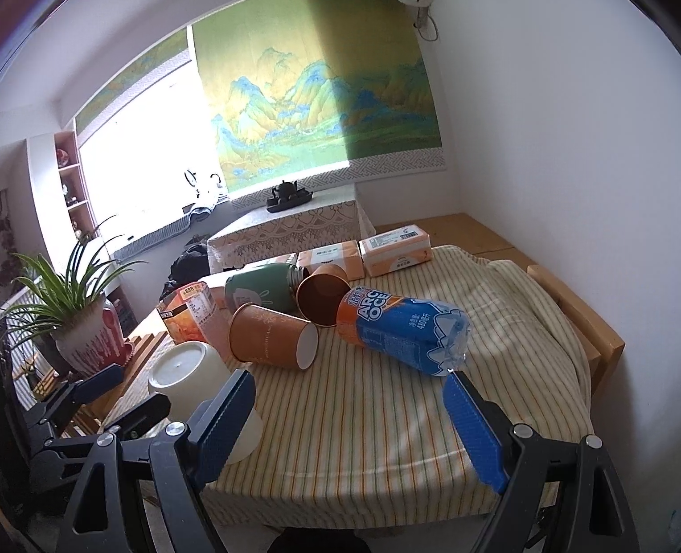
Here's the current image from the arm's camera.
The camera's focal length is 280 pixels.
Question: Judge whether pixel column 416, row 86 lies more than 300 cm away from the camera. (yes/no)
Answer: no

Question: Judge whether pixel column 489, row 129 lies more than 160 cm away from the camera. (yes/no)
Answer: no

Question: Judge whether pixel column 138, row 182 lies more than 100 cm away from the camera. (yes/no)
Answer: yes

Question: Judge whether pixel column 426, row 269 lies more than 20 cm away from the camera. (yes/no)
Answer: yes

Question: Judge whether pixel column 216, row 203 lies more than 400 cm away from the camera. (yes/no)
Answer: no

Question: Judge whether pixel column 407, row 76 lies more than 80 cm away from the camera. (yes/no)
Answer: yes

